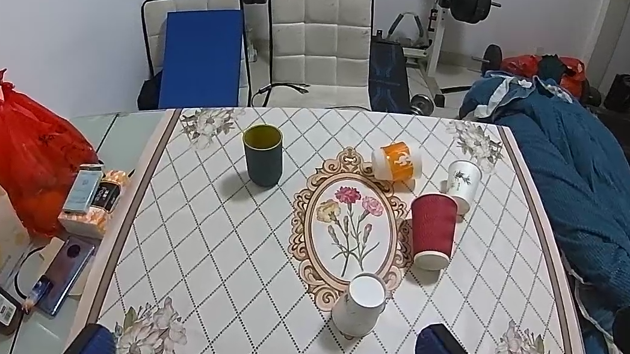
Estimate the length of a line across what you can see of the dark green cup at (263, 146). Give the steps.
Physical size ≈ 12.2 cm
Edges: (260, 124), (269, 186)
Apparent size = √((269 − 260)² + (186 − 124)²) = 63 px
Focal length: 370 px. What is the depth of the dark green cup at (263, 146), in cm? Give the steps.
Depth = focal length × physical size / apparent size = 370 × 12.2 / 63 = 71.7 cm
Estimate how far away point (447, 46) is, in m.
2.296
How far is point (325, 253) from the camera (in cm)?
63.2
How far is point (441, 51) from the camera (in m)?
2.353
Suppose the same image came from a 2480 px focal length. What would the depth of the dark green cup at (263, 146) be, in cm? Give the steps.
Depth = focal length × physical size / apparent size = 2480 × 12.2 / 63 = 480.3 cm
